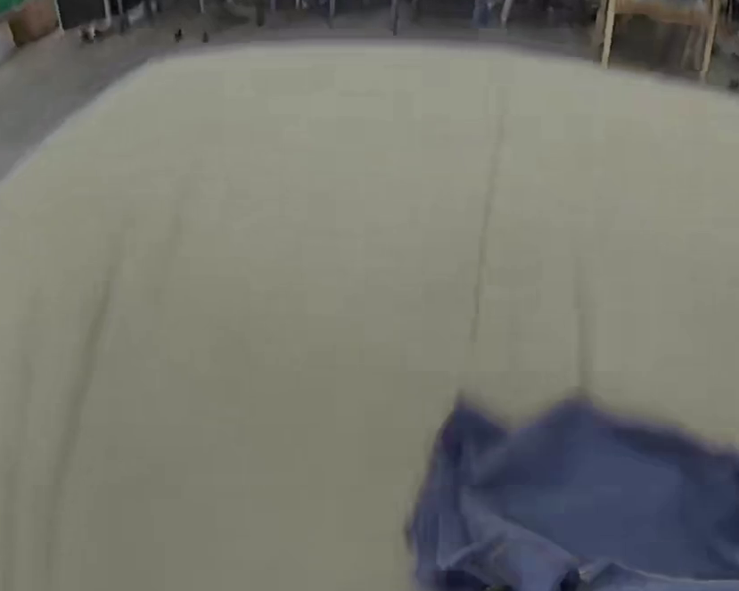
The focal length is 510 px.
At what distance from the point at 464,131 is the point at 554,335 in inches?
13.98

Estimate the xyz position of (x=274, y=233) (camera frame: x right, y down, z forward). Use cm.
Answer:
(-9.6, -6.1, 50.8)

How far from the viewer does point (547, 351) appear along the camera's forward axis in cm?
36.0

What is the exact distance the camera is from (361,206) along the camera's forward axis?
523 millimetres

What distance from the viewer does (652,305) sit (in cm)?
38.0

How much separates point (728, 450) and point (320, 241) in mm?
393

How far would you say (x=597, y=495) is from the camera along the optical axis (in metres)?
0.27

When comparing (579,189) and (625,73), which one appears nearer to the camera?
(579,189)

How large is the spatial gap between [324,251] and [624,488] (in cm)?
32.8

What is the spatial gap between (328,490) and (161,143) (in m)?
0.62

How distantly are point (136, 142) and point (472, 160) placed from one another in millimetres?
529

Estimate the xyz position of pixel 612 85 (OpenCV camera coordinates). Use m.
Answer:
(0.384, -0.375, 0.754)

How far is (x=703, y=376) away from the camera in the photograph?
32.1 cm

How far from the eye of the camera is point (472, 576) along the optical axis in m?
0.25

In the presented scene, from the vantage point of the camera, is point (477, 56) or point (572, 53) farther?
point (572, 53)

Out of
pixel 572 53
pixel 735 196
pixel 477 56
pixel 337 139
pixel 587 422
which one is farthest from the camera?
pixel 572 53

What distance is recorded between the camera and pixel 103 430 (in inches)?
14.56

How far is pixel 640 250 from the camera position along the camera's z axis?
0.43 m

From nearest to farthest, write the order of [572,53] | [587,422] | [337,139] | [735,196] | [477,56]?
1. [587,422]
2. [735,196]
3. [337,139]
4. [477,56]
5. [572,53]

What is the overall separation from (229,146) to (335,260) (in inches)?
12.45

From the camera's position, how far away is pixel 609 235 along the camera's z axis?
45.0 cm

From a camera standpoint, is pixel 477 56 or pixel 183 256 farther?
pixel 477 56

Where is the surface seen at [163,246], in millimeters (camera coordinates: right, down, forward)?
(-221, -56, 526)
